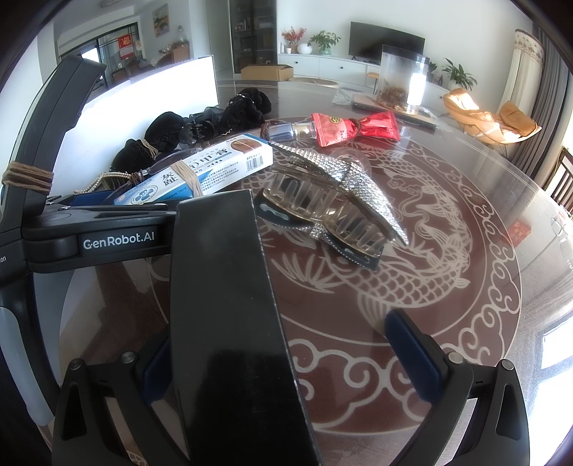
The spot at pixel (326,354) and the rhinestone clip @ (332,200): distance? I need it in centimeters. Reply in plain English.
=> About 8.4 cm apart.
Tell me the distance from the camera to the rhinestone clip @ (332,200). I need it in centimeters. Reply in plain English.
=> I'd say 12.3 cm.
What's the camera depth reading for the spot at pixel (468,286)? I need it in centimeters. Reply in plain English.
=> Somewhere near 12.3 cm.
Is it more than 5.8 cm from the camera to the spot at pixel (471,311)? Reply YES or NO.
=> YES.
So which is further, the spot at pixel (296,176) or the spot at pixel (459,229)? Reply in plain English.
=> The spot at pixel (459,229) is further.
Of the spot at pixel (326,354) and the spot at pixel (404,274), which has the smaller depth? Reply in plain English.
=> Closer: the spot at pixel (326,354)
